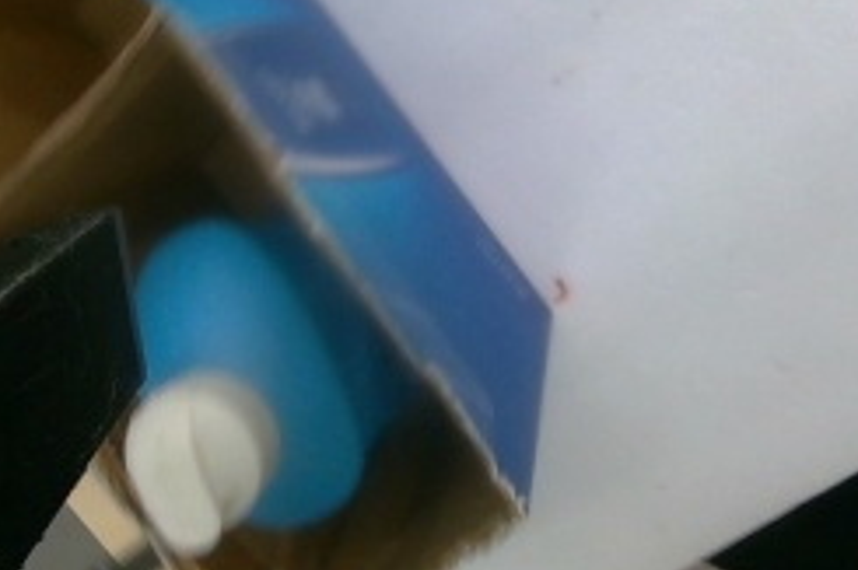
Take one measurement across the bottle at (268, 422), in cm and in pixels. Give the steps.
Actual size ≈ 7.8 cm
Endpoints: (261, 528), (282, 227)
Apparent size = √((282 - 261)² + (528 - 227)²) = 302 px
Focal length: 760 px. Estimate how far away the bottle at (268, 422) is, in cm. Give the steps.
Distance from the camera = focal length · actual size / apparent size = 760 · 7.8 / 302 = 19.6 cm
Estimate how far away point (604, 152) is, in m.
0.329
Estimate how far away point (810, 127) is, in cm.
31.4
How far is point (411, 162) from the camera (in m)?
0.300
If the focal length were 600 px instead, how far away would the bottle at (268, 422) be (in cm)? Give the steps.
Distance from the camera = focal length · actual size / apparent size = 600 · 7.8 / 302 = 15.5 cm
